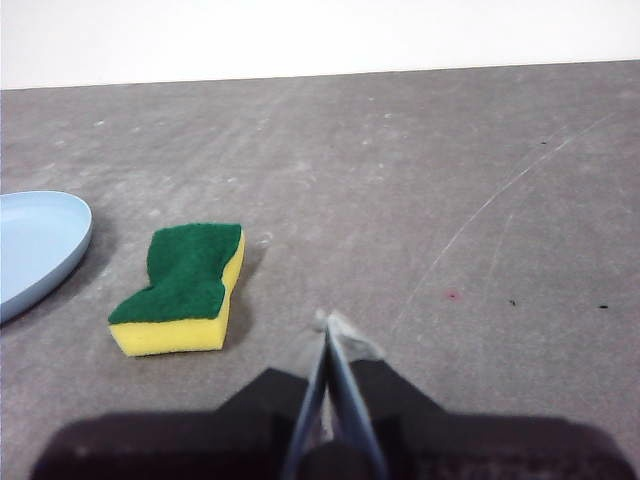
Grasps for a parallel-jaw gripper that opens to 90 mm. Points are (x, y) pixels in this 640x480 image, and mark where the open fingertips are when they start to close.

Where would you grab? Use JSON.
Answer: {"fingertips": [[138, 287], [255, 274]]}

